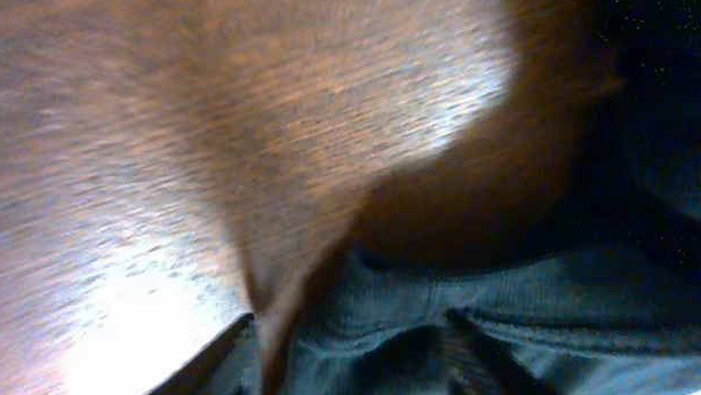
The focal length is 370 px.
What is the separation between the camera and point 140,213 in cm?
7.7

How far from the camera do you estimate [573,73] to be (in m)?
0.08

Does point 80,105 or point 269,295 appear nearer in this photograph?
point 80,105

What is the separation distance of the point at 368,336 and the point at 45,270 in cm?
7.5

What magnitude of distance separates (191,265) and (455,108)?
0.230 ft

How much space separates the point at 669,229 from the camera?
8.5cm

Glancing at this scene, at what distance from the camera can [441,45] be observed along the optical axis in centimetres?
7.3

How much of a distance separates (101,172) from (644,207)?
0.393ft

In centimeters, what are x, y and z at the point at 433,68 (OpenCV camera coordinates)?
(1.7, -2.6, 7.5)

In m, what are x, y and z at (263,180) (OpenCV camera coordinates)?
(-0.018, -0.004, 0.079)

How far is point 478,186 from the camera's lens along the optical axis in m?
0.09

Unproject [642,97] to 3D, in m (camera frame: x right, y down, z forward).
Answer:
(0.066, -0.023, 0.083)

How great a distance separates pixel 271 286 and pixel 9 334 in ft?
0.19

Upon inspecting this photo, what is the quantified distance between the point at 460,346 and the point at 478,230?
0.04m

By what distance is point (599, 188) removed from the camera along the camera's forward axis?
9.8 cm

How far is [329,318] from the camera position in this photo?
97 mm

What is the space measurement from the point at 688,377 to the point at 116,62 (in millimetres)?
283

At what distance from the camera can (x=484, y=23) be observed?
0.239 ft

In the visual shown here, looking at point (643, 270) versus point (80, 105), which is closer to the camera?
point (80, 105)

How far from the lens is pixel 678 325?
9.1cm

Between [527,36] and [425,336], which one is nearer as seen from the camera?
[527,36]
